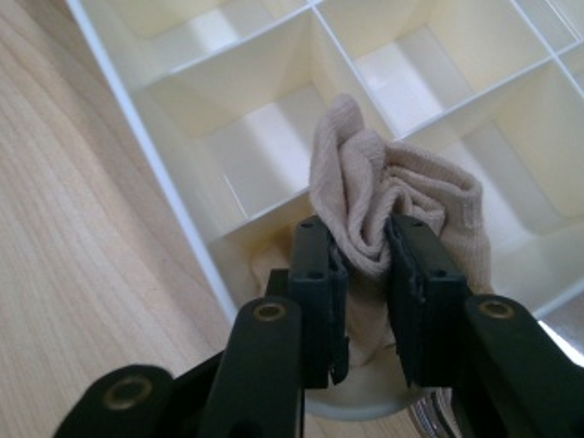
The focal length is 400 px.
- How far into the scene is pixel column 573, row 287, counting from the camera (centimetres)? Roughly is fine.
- 9 cm.
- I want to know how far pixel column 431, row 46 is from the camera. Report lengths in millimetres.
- 182 mm.
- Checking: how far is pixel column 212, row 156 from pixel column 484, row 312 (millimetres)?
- 138 mm.
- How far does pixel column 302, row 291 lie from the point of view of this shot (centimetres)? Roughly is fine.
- 7 cm.
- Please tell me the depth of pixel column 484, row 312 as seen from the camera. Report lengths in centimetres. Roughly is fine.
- 6 cm.
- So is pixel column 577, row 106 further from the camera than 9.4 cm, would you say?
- Yes.
